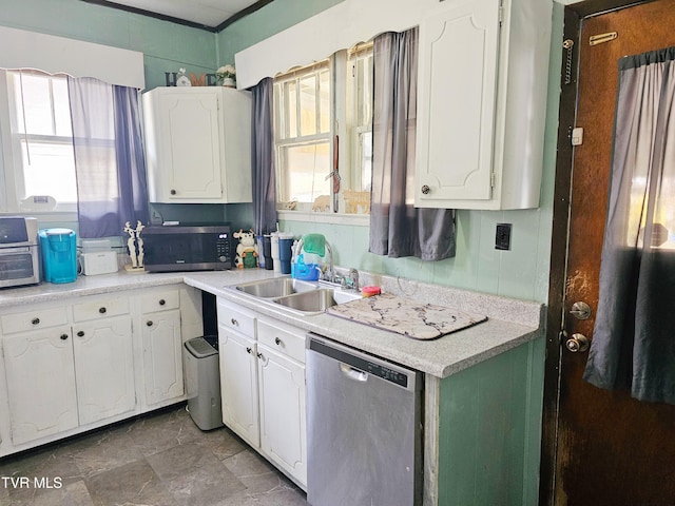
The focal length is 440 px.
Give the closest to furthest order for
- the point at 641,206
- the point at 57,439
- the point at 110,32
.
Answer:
the point at 641,206 → the point at 57,439 → the point at 110,32

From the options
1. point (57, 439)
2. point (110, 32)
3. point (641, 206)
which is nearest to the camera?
point (641, 206)

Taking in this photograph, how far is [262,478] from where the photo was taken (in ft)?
7.63

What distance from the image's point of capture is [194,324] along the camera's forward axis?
9.87ft

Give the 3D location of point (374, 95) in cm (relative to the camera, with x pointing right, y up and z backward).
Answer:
(19, 80, -225)

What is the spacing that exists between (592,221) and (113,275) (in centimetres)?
279

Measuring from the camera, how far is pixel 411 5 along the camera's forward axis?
1.99 metres

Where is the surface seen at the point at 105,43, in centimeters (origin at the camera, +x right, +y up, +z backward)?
(-161, 145, -308)

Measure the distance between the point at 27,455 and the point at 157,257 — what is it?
1341mm

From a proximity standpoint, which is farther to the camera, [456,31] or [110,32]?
[110,32]

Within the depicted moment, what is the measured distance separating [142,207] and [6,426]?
5.20 feet

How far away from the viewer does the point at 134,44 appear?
10.5 feet

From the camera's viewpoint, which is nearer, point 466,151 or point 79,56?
point 466,151

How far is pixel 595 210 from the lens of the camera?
1.62 metres

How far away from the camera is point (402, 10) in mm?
2023

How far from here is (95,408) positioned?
2680mm

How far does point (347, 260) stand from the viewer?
105 inches

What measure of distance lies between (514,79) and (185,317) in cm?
239

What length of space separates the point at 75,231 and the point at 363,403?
2456 millimetres

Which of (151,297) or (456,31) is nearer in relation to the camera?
(456,31)

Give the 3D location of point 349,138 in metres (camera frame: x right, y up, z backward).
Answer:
(0.07, 0.67, -2.60)

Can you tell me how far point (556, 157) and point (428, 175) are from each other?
479 millimetres

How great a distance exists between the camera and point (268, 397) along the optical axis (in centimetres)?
227
